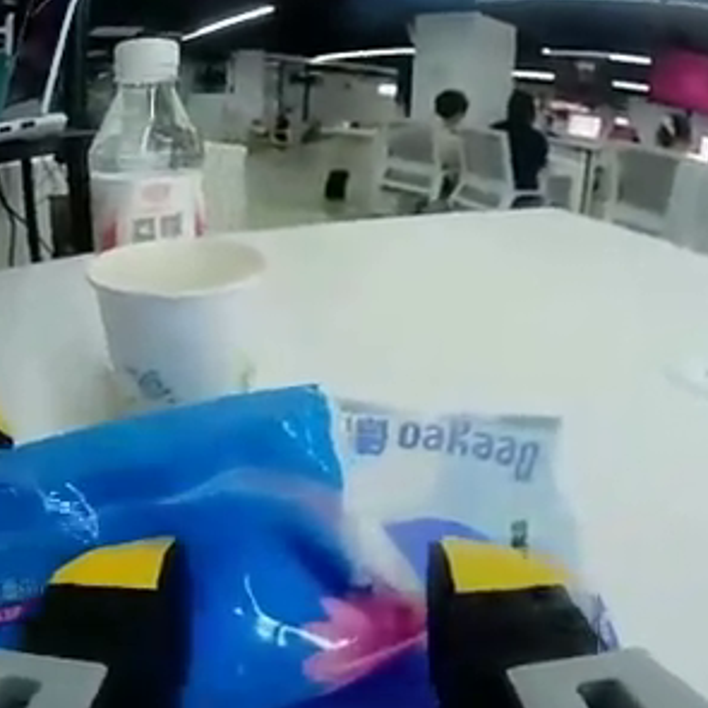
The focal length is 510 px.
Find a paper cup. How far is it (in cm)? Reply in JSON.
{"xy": [176, 318], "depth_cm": 17.0}
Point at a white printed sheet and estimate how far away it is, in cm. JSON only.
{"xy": [454, 442], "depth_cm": 19.0}
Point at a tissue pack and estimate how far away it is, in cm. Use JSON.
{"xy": [133, 514], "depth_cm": 10.7}
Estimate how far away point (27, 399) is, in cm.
24.9
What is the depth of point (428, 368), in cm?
30.2
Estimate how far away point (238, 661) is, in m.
0.092
